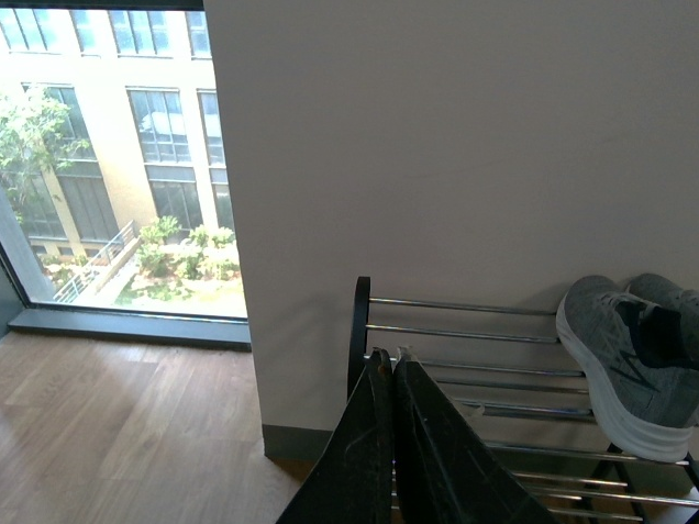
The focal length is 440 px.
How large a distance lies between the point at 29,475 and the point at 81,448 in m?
0.097

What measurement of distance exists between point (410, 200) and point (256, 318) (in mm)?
308

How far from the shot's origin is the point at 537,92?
0.461 metres

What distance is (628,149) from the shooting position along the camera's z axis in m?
0.481

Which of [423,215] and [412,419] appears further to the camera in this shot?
[423,215]

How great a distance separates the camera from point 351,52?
461 millimetres

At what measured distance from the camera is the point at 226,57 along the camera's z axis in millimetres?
481

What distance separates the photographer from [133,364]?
1.173 meters

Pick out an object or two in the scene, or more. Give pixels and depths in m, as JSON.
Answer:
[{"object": "shoe rack", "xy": [359, 330], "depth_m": 0.530}]

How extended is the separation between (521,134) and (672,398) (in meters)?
0.294

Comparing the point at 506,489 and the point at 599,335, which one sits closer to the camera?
the point at 506,489

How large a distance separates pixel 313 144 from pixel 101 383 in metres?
0.954

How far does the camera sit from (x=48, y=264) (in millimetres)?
1228

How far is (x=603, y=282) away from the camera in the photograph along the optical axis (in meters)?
0.555

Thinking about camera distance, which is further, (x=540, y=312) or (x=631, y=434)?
(x=540, y=312)

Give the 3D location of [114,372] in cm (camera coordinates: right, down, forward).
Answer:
(-61.9, 29.3, 114.5)

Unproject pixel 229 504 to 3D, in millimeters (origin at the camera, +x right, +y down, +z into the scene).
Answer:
(-233, 471, 837)

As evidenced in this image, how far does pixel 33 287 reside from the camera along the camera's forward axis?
130.0 cm
